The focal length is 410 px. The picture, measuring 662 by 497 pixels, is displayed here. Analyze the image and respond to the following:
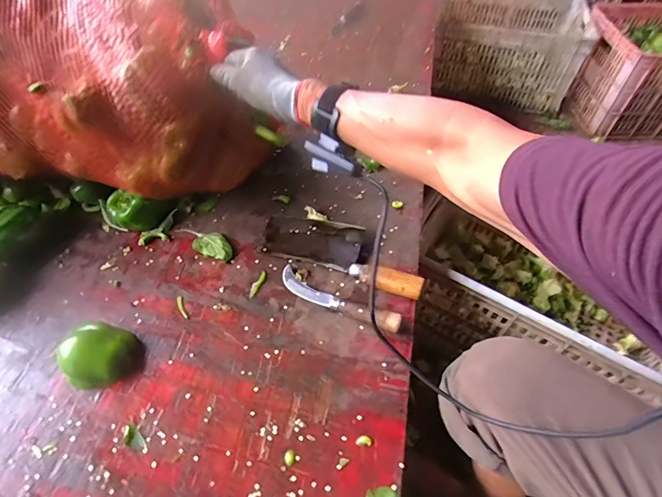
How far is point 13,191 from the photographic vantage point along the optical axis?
0.617 metres

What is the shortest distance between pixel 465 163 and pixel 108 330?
1.470 ft

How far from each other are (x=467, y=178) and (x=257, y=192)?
438 millimetres

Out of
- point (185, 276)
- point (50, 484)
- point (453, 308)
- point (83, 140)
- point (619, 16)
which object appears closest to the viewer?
point (50, 484)

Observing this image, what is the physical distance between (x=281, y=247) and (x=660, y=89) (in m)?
1.218

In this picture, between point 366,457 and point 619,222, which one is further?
point 366,457

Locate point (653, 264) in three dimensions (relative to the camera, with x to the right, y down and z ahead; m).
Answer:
(0.148, 0.007, 0.186)

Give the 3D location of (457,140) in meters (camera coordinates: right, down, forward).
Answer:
(0.108, -0.092, 0.345)

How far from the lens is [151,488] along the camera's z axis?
1.369 ft

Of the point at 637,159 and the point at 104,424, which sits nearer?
the point at 637,159

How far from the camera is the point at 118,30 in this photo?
455 millimetres

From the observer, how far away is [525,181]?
0.866 feet

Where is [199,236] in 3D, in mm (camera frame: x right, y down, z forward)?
(-202, -18, 621)

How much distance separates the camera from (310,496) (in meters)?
0.414

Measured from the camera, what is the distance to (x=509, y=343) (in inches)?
16.71

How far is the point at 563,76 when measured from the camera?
4.121ft

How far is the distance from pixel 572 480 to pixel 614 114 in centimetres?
120.0

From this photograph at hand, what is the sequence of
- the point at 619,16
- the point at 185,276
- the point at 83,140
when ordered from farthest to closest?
the point at 619,16, the point at 185,276, the point at 83,140

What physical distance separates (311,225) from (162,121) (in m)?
0.248

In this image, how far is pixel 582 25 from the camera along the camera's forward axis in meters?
1.243

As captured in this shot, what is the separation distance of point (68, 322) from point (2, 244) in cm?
15.2

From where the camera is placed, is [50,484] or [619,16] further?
[619,16]

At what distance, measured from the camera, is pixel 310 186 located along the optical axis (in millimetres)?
692
